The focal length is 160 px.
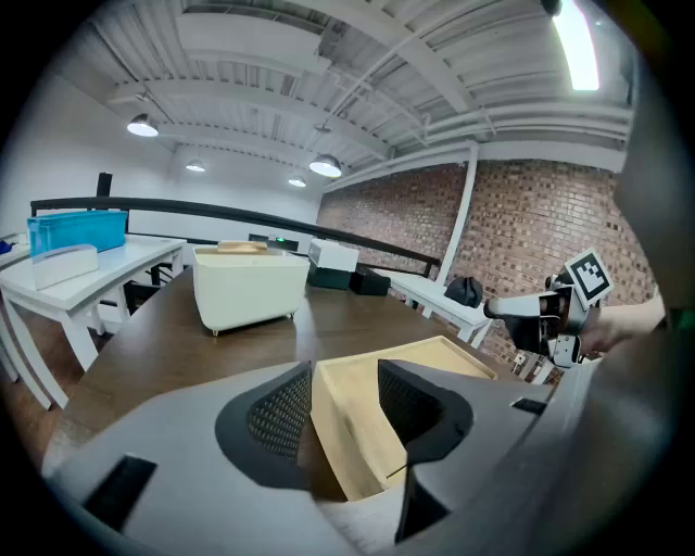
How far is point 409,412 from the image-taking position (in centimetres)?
7.6

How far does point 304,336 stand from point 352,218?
13.094ft

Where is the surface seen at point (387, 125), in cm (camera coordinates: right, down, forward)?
(69.3, -258.7, 218.4)

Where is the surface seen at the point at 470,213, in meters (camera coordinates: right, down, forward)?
(1.501, -0.760, 1.640)

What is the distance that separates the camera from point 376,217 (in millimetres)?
3203

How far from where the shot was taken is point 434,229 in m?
2.083

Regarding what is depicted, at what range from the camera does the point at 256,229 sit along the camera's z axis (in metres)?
4.996

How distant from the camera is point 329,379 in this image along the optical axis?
140mm

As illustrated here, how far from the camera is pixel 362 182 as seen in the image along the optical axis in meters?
3.794

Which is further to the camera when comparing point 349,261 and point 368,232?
point 368,232

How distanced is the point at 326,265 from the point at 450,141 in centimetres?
271.4

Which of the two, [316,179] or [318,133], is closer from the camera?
[318,133]

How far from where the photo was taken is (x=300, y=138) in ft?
10.340

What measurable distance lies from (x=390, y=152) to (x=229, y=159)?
15.735 ft

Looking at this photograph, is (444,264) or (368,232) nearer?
(444,264)

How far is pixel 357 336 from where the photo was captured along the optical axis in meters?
0.361

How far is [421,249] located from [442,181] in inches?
41.58
